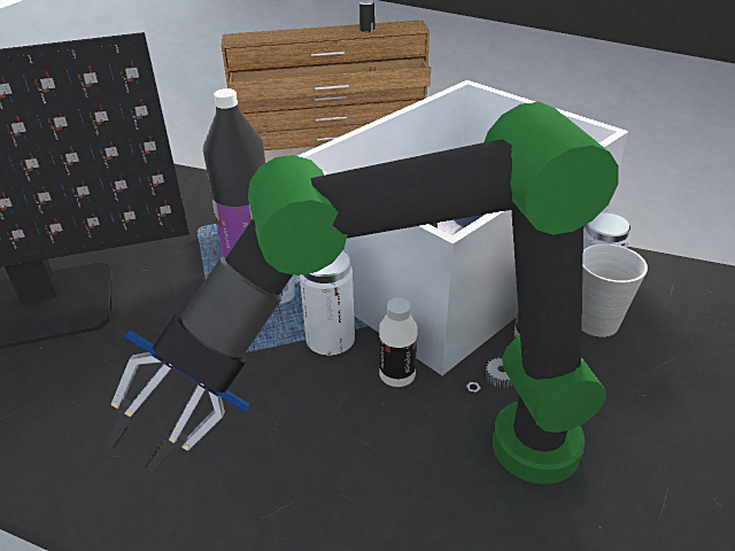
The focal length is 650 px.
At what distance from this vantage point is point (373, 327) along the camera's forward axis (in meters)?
0.957

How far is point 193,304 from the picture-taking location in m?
0.580

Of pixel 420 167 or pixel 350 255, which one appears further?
pixel 350 255

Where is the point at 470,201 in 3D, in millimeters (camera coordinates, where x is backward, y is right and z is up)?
(-531, 84, 61)

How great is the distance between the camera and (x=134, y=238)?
0.981 metres

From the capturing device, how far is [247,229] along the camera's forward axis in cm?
58.3

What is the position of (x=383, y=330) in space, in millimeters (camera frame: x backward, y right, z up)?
(-826, 20, -70)

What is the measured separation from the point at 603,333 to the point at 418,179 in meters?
0.524

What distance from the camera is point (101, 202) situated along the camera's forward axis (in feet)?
3.052

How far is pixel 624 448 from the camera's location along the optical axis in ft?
2.587

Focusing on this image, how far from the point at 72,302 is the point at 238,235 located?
0.288m

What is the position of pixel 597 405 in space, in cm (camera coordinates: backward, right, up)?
(-69.1, 24.2, -13.7)

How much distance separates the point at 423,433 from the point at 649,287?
0.466m

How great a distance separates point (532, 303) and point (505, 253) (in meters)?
0.256

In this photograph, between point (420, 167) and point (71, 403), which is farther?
point (71, 403)

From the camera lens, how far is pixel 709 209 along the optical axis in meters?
2.581

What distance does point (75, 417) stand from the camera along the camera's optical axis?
0.833 metres

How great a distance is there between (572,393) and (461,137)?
637mm

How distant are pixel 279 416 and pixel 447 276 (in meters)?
0.282

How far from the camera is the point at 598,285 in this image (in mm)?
879
